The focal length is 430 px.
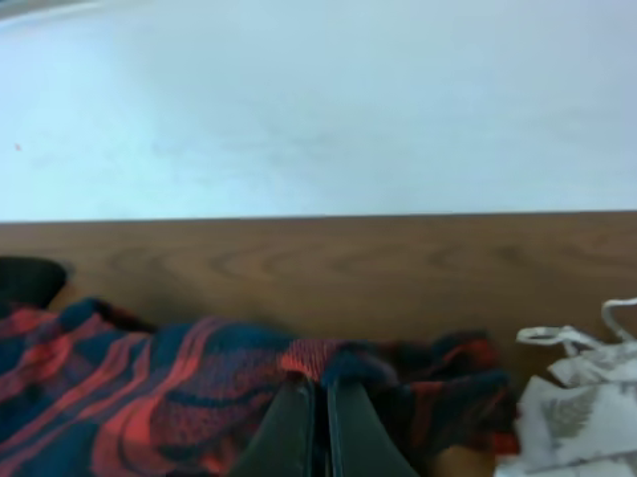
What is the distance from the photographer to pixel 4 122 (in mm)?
714

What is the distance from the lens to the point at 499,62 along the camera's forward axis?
19.04 inches

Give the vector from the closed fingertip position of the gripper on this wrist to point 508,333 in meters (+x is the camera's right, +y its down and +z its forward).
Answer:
(0.217, 0.074, 0.393)

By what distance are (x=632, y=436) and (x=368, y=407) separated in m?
0.415

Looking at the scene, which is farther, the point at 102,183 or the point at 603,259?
the point at 102,183

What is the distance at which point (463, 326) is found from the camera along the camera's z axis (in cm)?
50.8

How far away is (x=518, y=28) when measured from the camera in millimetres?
456

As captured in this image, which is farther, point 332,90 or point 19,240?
point 19,240

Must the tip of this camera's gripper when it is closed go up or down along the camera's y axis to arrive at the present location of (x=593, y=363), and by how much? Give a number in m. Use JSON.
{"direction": "down", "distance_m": 0.087}

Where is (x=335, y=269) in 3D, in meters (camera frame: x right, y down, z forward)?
(0.024, 0.044, 0.616)

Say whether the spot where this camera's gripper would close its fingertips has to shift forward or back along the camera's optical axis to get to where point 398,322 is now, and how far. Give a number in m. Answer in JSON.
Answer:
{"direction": "forward", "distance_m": 0.436}

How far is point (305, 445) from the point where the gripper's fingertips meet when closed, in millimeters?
35

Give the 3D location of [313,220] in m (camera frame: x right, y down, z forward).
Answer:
(-0.007, -0.029, 0.702)

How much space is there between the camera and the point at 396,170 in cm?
61.2

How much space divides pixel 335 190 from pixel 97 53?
0.381m

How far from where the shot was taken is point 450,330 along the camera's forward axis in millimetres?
507

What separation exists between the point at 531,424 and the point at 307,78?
18.17 inches

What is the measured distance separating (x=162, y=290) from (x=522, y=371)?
502mm

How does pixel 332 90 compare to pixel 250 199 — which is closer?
pixel 332 90

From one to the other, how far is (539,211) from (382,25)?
34.0 cm

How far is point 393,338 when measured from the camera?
1.695ft

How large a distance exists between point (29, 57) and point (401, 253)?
603mm

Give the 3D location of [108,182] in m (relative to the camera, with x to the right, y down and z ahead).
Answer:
(-0.370, -0.099, 0.757)

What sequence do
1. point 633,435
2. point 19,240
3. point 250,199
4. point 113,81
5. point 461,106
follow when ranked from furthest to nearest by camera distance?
point 19,240 → point 250,199 → point 113,81 → point 461,106 → point 633,435

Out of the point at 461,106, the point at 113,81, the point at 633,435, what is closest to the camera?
the point at 633,435

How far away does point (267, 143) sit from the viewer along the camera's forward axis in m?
0.628

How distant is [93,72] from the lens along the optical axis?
23.95 inches
